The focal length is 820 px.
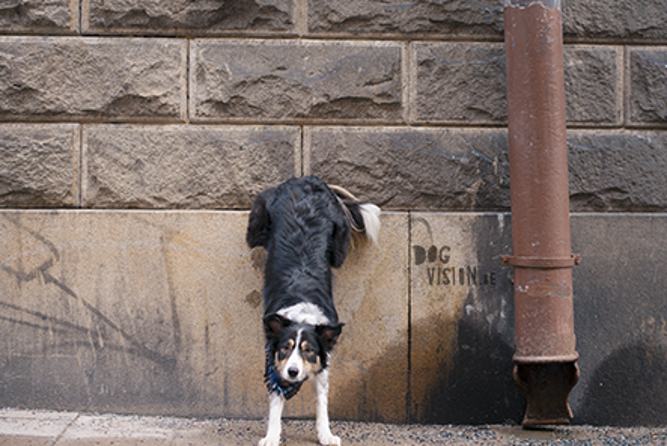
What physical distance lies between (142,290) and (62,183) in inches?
35.0

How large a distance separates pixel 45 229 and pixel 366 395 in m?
2.42

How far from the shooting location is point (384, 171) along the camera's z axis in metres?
5.62

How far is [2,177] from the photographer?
5.71 metres

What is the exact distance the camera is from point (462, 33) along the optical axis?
5.65 meters

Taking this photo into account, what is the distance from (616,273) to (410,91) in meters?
1.90

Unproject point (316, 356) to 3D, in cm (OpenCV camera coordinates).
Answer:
(-10, 79, 485)

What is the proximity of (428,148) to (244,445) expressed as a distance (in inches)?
90.2

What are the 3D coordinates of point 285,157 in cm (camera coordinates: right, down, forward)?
(-32, -44, 566)

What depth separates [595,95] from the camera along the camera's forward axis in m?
5.55

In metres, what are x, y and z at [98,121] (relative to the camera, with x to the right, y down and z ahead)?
(-1.57, -0.68, 5.74)

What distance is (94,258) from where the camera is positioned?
5668mm

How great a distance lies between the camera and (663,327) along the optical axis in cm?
546

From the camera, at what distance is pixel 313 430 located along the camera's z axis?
17.8ft

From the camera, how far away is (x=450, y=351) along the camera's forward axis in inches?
218

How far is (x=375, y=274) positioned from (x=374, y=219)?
410 mm

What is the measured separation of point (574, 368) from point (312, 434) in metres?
1.74

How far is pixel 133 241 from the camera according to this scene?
5659 mm
